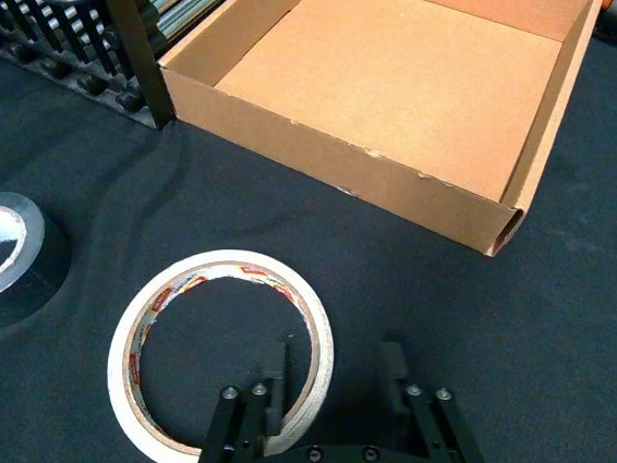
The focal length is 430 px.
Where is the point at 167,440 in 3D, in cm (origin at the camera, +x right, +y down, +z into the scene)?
(-5.3, 7.9, 16.2)

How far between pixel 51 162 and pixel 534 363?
0.269 m

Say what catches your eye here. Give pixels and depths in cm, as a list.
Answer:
- white tape (220, 355): 18.6 cm

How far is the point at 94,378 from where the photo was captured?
181mm

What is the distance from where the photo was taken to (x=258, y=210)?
22.5cm

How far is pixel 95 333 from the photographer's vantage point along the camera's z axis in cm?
19.2

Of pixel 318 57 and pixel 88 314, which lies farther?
pixel 318 57

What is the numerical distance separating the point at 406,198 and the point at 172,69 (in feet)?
0.478

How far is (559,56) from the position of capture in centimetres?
27.9

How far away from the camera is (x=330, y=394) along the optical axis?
176 mm

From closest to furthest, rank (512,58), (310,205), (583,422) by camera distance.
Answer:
(583,422) < (310,205) < (512,58)

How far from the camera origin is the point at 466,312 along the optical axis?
0.193 m

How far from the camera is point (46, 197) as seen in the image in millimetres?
233

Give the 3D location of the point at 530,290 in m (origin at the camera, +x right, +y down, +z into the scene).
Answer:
(0.104, 0.028, 0.198)

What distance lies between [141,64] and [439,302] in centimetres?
19.0

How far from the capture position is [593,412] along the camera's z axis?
170 mm

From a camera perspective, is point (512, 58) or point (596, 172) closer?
point (596, 172)

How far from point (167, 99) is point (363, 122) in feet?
0.379
